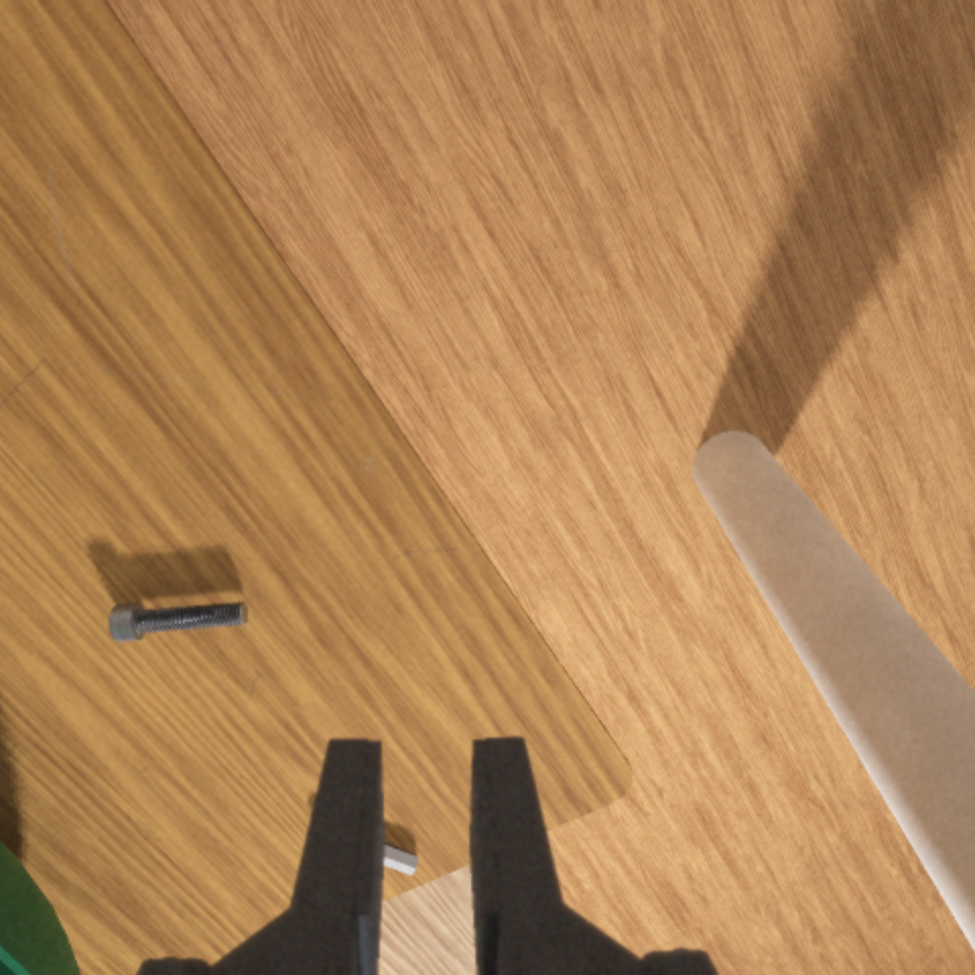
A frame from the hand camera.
1. Which way and how far, horizontally and vertically, to line the fingers up with the point at (78,248)?
left 7 cm, up 7 cm
2. Forward gap along the tool axis between gripper tips and the point at (15,543)?
~8 cm
3. Left or right: which way must the jaws travel to line up with the bolt near (171,618)?
left
